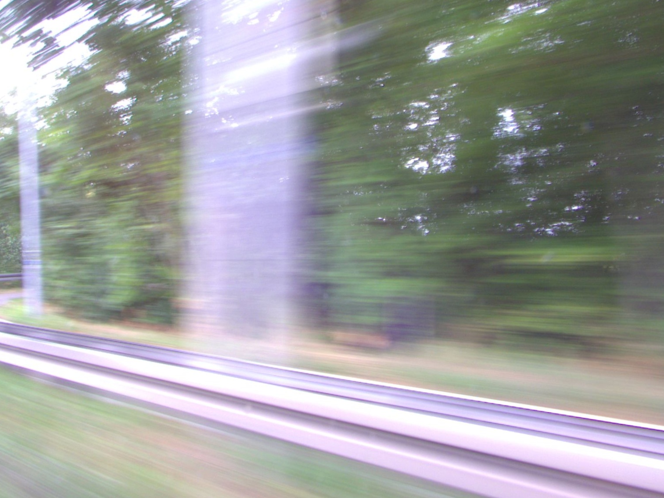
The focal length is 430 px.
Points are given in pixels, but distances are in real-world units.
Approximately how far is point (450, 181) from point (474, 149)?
32.9 inches

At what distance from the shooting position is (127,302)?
10.6 metres

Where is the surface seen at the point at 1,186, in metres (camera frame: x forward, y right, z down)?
(12.09, -9.60, -1.74)

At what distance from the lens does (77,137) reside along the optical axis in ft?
24.6

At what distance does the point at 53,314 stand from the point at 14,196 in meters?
4.91

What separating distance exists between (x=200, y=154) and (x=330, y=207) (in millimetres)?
3032

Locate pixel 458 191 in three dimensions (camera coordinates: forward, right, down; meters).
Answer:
(10.82, 3.11, -1.36)

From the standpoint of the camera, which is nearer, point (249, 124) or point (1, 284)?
point (249, 124)

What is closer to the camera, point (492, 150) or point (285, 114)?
point (285, 114)

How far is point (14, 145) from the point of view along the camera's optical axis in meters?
13.2

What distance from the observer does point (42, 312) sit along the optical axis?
10921 millimetres

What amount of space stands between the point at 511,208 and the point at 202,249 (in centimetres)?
541

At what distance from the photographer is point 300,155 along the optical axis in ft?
30.5

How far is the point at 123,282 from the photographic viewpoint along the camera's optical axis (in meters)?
9.79

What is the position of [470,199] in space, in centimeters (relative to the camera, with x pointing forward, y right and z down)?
(1032, 324, -112)

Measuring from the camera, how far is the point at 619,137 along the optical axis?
722 cm

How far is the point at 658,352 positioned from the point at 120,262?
1014 centimetres

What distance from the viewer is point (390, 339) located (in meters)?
27.5

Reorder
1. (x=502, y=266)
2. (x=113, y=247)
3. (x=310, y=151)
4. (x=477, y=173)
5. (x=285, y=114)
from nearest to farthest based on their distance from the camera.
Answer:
(x=285, y=114) < (x=310, y=151) < (x=477, y=173) < (x=113, y=247) < (x=502, y=266)

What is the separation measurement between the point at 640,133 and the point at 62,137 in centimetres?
954

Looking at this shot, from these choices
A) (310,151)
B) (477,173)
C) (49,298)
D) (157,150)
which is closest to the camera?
(310,151)

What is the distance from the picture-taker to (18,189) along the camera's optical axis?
479 inches

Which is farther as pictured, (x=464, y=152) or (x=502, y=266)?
(x=502, y=266)
